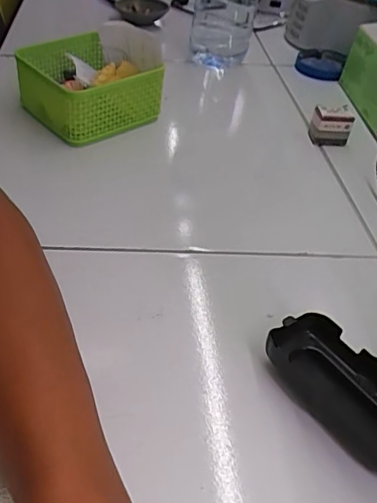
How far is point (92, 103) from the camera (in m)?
0.51
